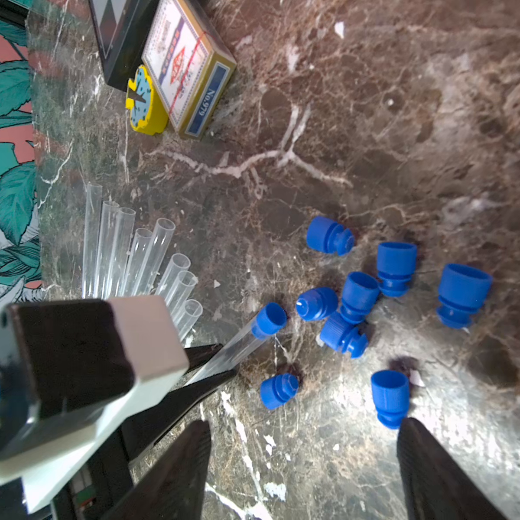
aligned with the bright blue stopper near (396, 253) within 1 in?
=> no
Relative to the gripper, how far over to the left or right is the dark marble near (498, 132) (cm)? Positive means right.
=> 7
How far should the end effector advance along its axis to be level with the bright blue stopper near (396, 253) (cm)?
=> 4
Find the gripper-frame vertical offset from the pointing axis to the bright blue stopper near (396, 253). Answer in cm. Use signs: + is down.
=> -4
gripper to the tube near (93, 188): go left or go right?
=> left
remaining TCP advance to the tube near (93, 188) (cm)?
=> 31
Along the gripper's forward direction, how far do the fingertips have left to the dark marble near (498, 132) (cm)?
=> 5
